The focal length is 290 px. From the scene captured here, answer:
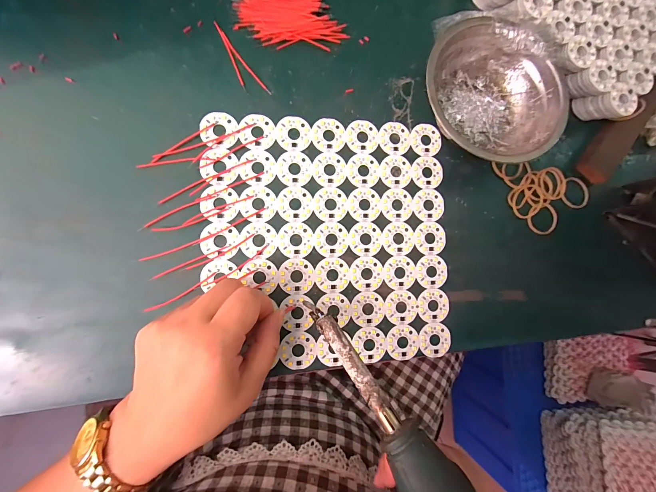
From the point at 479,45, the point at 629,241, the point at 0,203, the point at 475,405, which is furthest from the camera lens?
the point at 475,405

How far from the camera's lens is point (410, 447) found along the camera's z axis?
170 millimetres

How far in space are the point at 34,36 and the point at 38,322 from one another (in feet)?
0.710

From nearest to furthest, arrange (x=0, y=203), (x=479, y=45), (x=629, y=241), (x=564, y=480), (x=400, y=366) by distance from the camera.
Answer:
(x=0, y=203) → (x=479, y=45) → (x=629, y=241) → (x=400, y=366) → (x=564, y=480)

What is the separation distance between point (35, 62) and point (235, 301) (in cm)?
24.2

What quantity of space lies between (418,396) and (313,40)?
43.3cm

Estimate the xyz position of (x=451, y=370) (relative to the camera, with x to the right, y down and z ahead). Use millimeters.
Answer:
(181, 182, 421)

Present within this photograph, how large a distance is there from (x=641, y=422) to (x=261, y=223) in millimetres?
1020

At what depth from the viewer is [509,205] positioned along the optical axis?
28.2cm

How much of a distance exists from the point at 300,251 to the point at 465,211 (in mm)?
161

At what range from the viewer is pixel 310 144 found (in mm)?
253

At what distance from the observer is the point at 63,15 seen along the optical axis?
0.734 ft

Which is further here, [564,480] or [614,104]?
[564,480]

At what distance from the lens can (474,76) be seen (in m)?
0.283

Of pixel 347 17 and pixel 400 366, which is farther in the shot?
pixel 400 366

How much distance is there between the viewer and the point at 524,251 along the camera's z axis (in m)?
0.285

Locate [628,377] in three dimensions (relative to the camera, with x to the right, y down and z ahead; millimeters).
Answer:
(791, 347, 760)

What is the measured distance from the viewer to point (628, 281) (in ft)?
1.030

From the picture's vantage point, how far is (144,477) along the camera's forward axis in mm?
178

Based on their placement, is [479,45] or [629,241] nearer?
[479,45]

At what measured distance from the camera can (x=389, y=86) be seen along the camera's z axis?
271 millimetres

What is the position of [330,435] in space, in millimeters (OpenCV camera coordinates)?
(3, 198, 301)

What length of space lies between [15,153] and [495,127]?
0.404 meters
